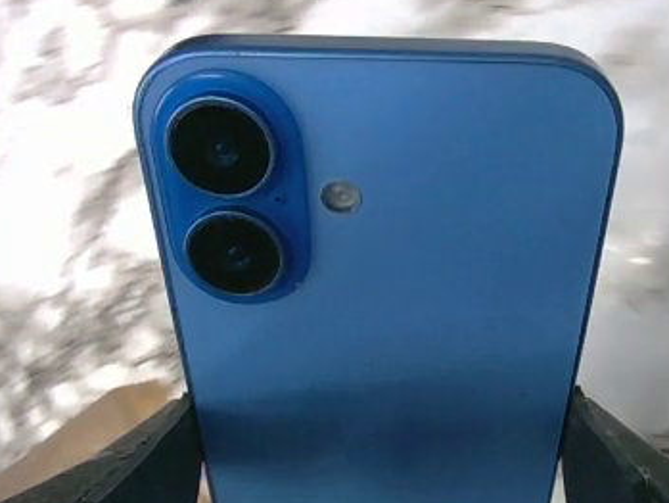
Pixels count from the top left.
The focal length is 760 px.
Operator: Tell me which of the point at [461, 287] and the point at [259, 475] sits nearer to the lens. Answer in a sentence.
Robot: Of the two, the point at [461, 287] and the point at [259, 475], the one nearest the camera is the point at [461, 287].
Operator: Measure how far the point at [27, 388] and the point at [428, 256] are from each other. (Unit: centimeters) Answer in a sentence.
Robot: Between the point at [27, 388] and the point at [428, 256], the distance is 41.5 cm.
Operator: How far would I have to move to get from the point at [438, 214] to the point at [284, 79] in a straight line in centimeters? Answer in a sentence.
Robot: As the crow flies, the point at [438, 214] to the point at [284, 79] is 3.0 cm.
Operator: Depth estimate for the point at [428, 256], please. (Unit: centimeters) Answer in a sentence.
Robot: Relative to the camera, the point at [428, 256] sits at a depth of 11.8 cm.
